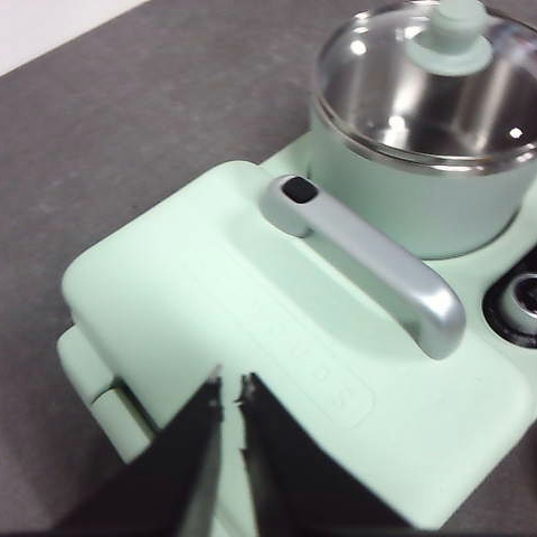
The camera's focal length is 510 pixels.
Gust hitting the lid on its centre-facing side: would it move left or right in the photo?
right

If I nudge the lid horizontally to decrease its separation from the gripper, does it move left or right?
left

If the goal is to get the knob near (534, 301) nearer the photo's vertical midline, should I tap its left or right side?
right

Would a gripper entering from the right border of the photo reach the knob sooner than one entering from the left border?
yes

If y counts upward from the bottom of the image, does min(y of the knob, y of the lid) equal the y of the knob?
yes

